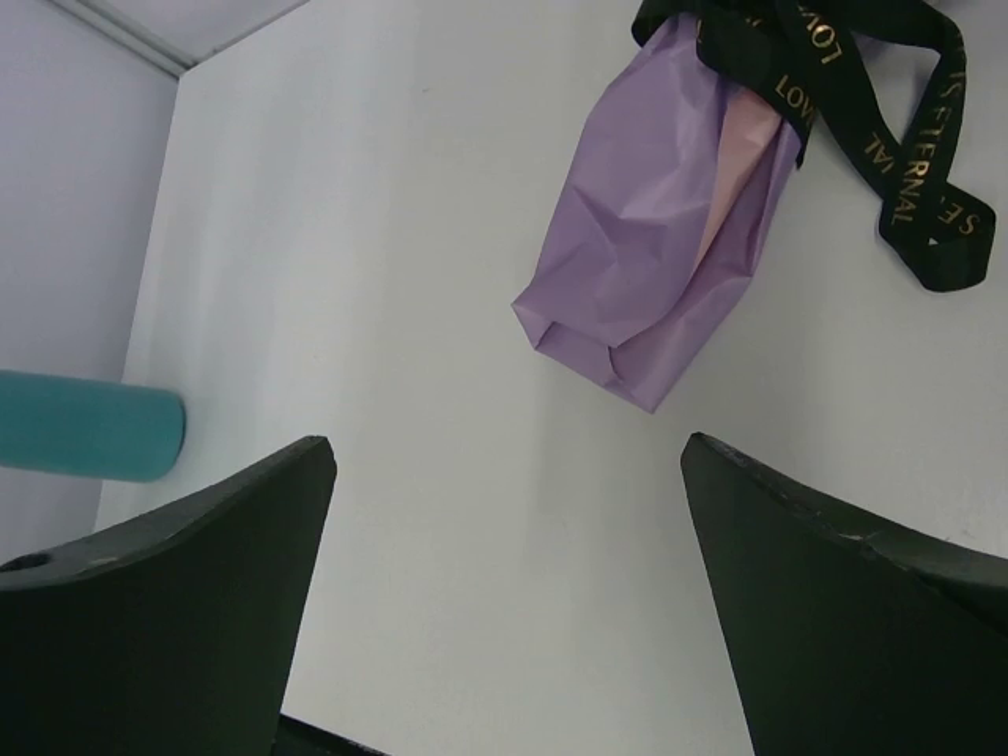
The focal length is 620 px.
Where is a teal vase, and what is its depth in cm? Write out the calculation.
Position in the image: (68, 426)
Edges: (83, 476), (94, 382)
Apparent span = sqrt((94 - 83)**2 + (476 - 382)**2) = 95 px
Actual span ~ 8.9 cm
Depth = focal length * actual span / apparent span = 620 * 8.9 / 95 = 58.1 cm
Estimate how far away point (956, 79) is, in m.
0.29
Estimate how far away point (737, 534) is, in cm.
11.6
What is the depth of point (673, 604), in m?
0.34
